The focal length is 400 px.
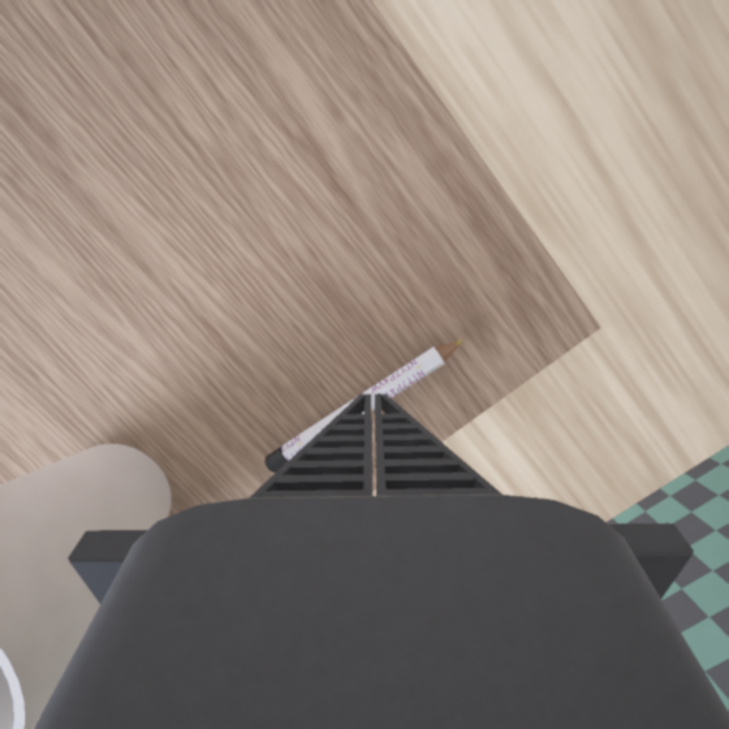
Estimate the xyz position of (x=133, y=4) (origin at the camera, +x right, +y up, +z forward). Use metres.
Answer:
(-0.095, 0.149, 0.165)

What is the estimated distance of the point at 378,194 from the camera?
177 mm

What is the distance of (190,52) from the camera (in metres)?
0.17

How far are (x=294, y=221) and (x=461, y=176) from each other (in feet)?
0.25

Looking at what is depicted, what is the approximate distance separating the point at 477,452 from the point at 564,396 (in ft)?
0.16

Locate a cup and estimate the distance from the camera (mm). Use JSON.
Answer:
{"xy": [42, 568], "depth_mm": 128}

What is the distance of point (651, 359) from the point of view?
0.620 ft

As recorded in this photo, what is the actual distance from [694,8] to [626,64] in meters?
0.03

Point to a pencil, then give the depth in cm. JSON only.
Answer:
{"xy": [384, 385], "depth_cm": 18.7}

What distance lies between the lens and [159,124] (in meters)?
0.17

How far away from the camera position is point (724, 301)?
0.598 ft

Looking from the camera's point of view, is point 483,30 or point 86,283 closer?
point 483,30

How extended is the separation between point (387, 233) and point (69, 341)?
16.3 centimetres

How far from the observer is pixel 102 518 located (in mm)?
159

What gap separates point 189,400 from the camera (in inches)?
7.90

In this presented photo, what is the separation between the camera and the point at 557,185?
0.572 feet

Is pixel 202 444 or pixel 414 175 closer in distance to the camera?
pixel 414 175

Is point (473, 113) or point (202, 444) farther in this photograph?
point (202, 444)

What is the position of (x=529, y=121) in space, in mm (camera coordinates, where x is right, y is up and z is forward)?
(70, 103, 170)
